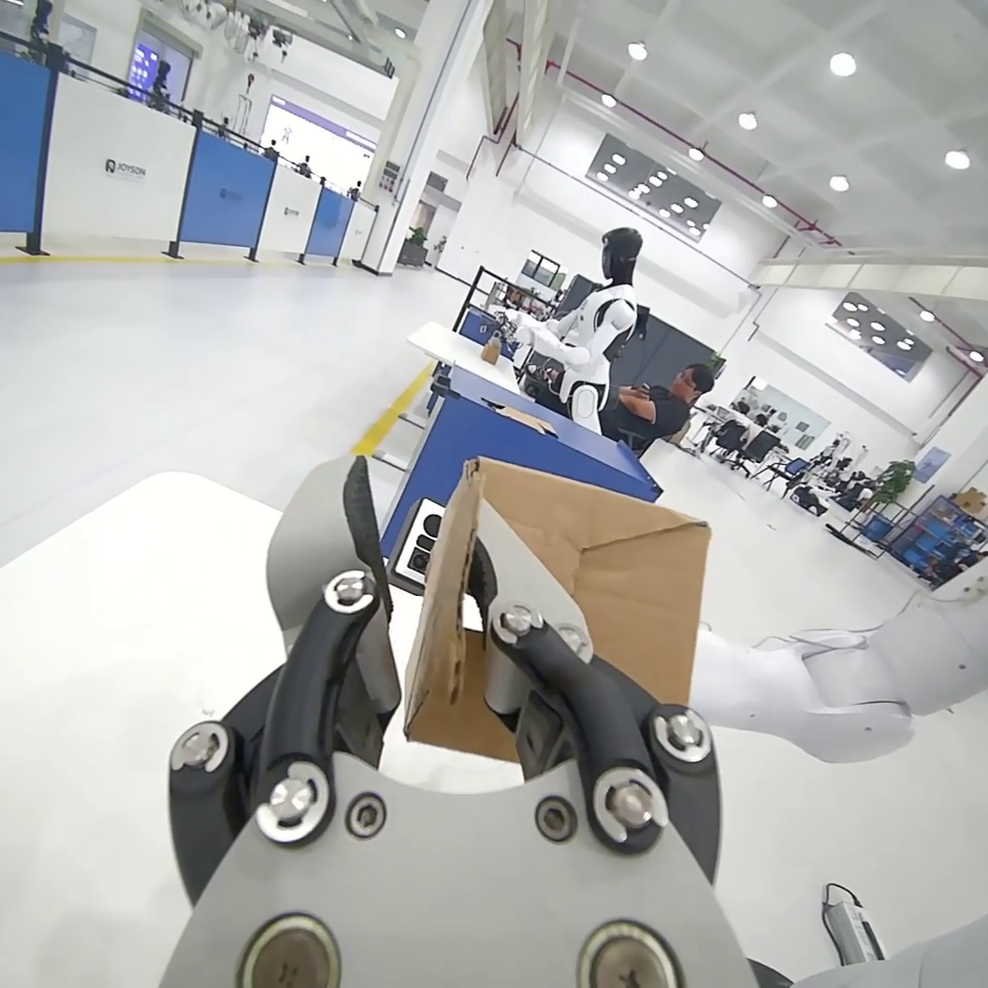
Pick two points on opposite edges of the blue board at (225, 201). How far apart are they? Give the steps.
Physical span ≈ 85.5 cm
Edge pixels: (217, 244), (237, 146)
Span in the image = sqrt((237 - 217)^2 + (244 - 146)^2) = 100 px
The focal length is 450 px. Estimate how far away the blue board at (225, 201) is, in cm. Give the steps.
Distance = focal length * physical span / span in the image = 450 * 85.5 / 100 = 384.8 cm
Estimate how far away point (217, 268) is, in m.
4.050
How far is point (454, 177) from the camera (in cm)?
741.8
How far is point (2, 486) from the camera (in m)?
1.237
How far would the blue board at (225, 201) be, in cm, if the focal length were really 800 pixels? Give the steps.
Distance = focal length * physical span / span in the image = 800 * 85.5 / 100 = 684.0 cm
